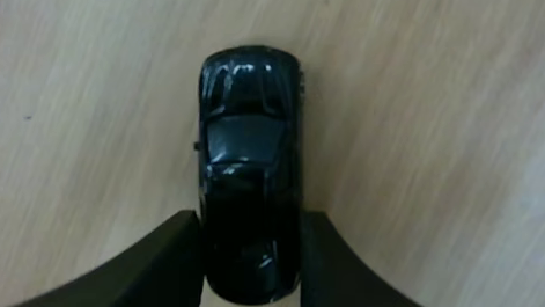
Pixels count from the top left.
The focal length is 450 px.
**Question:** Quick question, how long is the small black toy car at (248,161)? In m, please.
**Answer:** 0.067

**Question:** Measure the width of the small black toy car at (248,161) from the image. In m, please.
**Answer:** 0.026

